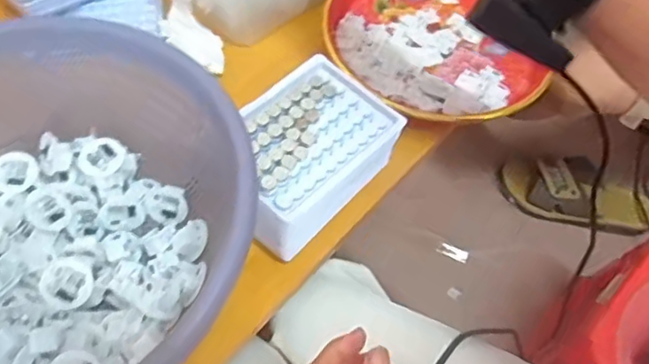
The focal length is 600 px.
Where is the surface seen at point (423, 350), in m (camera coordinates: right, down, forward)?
(0.078, 0.133, 0.482)

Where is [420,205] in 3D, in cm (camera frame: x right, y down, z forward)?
(17.1, 4.2, 107.2)

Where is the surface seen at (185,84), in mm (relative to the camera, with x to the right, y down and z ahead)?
(-98, -69, 424)

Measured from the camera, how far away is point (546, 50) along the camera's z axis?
1.289ft

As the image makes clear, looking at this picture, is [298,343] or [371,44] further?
[371,44]

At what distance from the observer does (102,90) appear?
17.99 inches

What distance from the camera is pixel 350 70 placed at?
553mm

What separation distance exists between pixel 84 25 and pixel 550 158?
865 mm

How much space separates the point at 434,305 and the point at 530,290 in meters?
0.16

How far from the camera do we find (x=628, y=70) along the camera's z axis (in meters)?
0.37

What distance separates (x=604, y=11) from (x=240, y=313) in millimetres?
330

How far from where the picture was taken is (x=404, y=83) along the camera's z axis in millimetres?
557

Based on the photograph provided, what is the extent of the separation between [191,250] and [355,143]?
0.474 ft

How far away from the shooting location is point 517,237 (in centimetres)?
104.5

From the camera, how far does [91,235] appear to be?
451 millimetres

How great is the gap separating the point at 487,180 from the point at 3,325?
0.88 meters

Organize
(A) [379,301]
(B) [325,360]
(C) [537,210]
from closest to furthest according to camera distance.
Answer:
(B) [325,360] < (A) [379,301] < (C) [537,210]

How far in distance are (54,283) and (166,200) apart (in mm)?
101

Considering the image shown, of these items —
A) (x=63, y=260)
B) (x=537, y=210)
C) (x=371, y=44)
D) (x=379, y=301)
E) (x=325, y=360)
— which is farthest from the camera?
(x=537, y=210)

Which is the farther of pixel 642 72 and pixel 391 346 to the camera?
pixel 391 346

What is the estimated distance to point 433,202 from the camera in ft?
3.54

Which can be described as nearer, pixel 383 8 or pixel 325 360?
pixel 325 360

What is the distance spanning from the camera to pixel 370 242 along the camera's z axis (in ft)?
3.33
